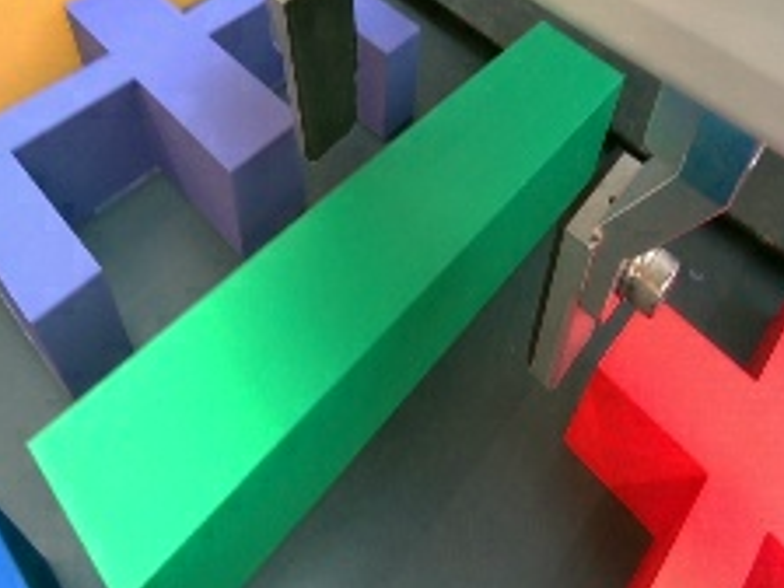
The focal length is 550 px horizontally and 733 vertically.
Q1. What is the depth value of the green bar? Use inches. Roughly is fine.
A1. ~5 in

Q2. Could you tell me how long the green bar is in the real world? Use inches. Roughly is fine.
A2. ~8 in

